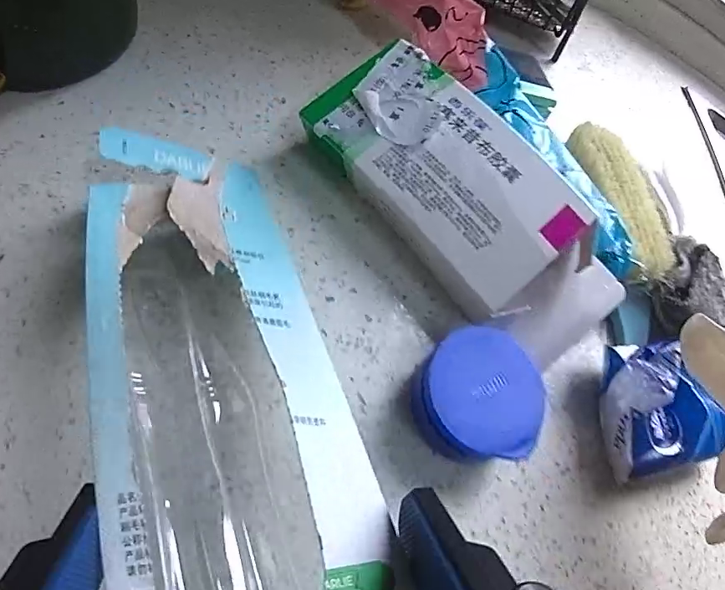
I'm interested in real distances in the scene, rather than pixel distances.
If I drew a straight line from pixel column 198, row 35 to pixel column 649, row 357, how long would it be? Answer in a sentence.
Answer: The distance is about 26.0 cm.
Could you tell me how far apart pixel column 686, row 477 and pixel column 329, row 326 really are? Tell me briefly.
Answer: approx 18.3 cm
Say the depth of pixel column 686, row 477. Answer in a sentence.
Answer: Its depth is about 19.7 cm.
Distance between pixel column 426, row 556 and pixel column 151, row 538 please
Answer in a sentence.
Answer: It comes to 5.7 cm.
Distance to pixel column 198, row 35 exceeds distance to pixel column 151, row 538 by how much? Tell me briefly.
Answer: Roughly 14.9 cm.
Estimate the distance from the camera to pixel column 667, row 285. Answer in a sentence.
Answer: The depth is 20.8 cm.
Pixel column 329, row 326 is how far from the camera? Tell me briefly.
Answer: Around 18.2 cm.
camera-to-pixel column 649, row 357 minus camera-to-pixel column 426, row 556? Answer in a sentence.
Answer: My estimate is 9.1 cm.
